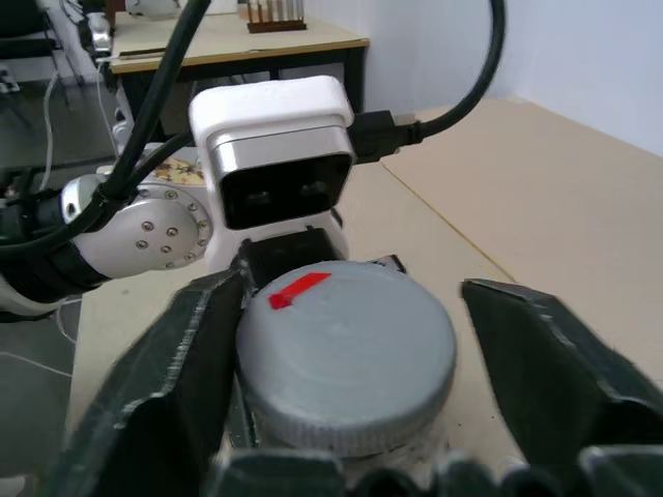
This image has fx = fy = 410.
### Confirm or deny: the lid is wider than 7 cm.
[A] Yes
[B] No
[B]

